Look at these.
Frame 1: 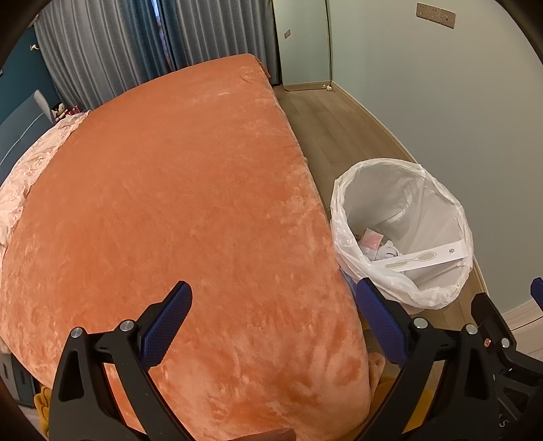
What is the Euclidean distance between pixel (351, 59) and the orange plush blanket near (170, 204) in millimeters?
1735
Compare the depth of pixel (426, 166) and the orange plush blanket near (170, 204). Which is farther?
pixel (426, 166)
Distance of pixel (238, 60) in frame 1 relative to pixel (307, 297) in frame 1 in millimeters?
1267
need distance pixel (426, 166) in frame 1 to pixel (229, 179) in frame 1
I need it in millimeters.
1075
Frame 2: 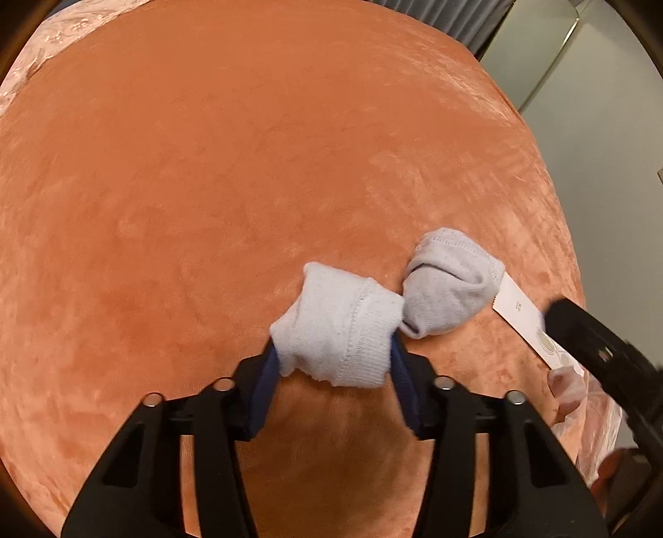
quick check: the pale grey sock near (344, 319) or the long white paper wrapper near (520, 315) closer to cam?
pale grey sock
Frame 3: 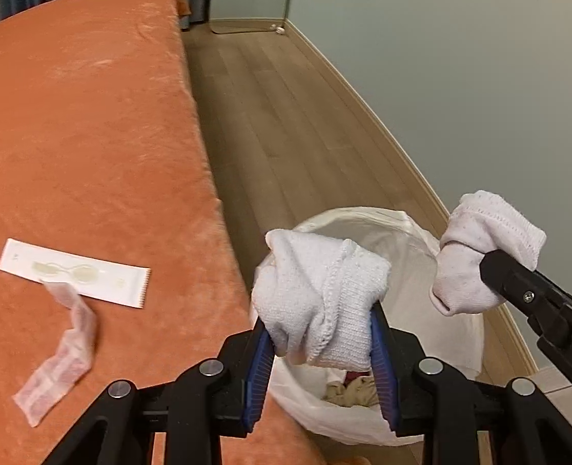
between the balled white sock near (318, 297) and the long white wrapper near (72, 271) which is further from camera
long white wrapper
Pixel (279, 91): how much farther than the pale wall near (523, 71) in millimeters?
753
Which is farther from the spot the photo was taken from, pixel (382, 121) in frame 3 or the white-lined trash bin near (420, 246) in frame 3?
pixel (382, 121) in frame 3
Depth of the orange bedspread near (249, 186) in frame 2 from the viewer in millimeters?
158
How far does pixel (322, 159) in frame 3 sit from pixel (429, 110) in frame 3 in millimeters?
432
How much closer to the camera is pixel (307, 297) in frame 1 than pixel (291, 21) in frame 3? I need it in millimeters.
1418
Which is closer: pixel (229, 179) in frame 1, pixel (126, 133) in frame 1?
pixel (229, 179) in frame 1
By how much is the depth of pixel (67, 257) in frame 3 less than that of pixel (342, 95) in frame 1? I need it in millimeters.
1250
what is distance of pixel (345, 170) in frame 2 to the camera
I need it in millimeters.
185
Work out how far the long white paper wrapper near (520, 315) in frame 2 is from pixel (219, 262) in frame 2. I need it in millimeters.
245
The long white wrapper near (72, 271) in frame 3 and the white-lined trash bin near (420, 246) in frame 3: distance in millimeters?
408
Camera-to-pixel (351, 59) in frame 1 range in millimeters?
1218
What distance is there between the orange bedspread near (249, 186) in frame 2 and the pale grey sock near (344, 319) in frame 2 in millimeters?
110
